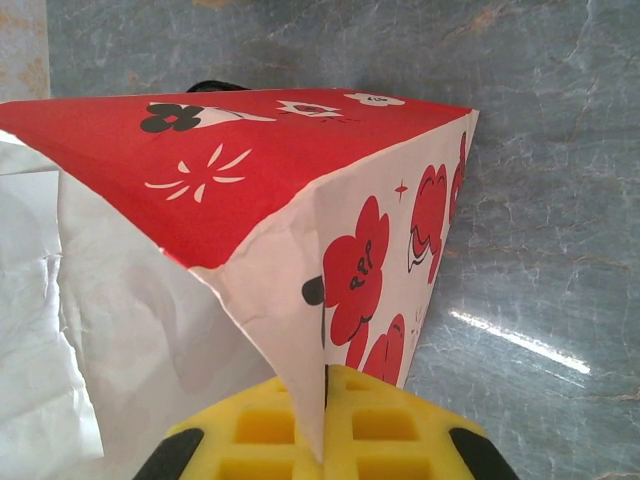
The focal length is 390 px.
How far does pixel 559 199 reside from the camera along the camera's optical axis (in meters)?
0.267

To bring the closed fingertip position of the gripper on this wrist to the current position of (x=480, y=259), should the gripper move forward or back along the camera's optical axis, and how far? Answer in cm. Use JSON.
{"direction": "forward", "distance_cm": 20.8}

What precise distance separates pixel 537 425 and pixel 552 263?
0.133 m

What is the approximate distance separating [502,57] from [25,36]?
0.647 m

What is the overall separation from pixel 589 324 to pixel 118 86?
53.1 cm

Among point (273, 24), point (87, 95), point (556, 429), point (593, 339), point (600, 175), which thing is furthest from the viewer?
point (87, 95)

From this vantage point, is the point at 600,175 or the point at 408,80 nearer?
the point at 600,175

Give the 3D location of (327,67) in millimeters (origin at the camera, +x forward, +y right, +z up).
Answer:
(330, 3, 143)

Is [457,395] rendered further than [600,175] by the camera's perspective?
Yes

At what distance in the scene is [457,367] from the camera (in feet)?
1.077

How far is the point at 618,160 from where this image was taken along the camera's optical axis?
9.72 inches

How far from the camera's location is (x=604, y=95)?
244 millimetres

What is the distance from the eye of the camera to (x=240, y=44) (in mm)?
368

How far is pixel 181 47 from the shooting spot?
1.323ft

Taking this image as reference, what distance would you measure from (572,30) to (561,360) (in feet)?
0.745

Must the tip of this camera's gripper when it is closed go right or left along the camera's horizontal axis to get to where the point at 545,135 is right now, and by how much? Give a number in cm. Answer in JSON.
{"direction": "right", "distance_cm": 15.0}

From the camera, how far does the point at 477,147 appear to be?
0.286 m

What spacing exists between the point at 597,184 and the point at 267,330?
0.903ft

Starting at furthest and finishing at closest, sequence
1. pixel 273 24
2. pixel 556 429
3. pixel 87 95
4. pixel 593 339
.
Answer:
1. pixel 87 95
2. pixel 273 24
3. pixel 556 429
4. pixel 593 339

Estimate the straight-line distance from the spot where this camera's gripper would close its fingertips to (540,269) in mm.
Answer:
245

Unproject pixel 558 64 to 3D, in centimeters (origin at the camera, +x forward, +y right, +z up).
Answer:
(25.2, 15.2, 11.2)

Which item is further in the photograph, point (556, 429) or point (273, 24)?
point (273, 24)

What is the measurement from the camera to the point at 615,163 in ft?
0.813

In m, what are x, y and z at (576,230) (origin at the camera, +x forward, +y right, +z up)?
(0.266, 0.173, 0.004)

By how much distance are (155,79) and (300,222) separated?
436 mm

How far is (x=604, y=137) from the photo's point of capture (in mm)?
248

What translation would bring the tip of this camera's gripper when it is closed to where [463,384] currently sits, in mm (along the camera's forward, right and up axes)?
(235, 117, -90)
